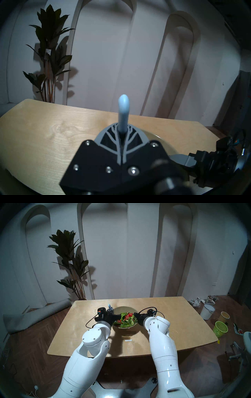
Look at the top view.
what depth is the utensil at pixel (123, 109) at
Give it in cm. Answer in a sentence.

Relative to the camera, the utensil at pixel (123, 109) sits at a depth of 8.7cm.

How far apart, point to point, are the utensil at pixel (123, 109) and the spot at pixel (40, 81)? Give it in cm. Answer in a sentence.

The actual distance between the utensil at pixel (123, 109) and the spot at pixel (40, 81) is close to 131.9cm.

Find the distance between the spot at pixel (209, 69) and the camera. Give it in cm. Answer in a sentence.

The spot at pixel (209, 69) has a depth from the camera of 167.3cm.

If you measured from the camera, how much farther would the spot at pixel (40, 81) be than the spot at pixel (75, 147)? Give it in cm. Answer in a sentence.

The depth gap between the spot at pixel (75, 147) and the farther spot at pixel (40, 81) is 69.7cm.

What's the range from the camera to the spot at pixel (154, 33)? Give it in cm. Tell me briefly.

The scene depth at the spot at pixel (154, 33) is 129.5cm.

